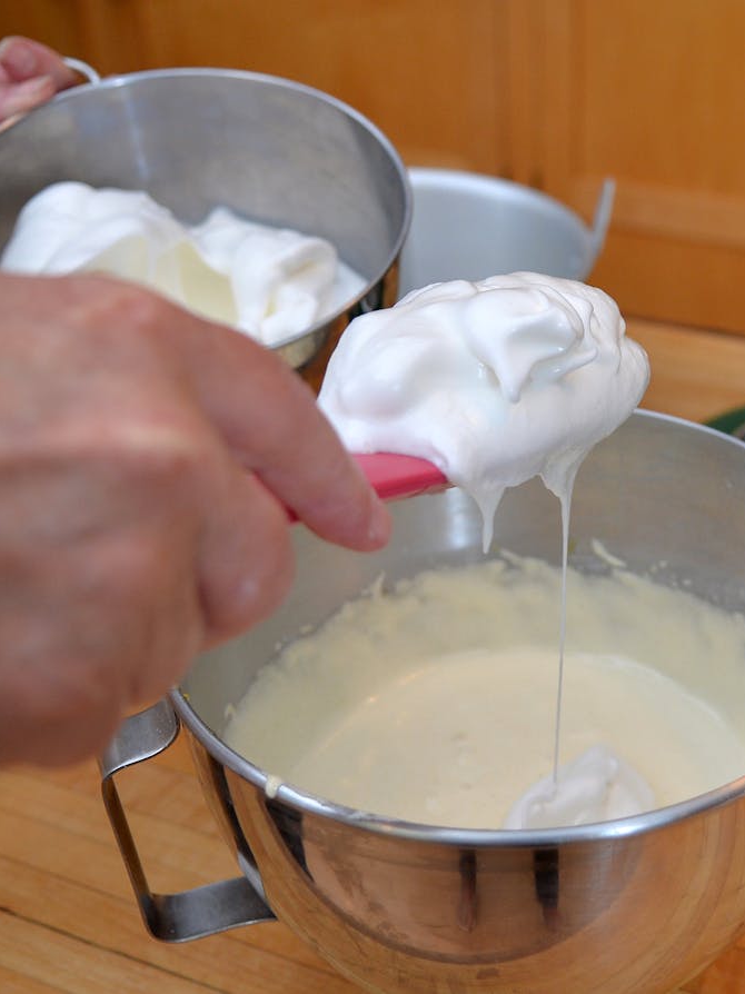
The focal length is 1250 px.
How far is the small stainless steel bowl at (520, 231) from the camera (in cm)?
105.4
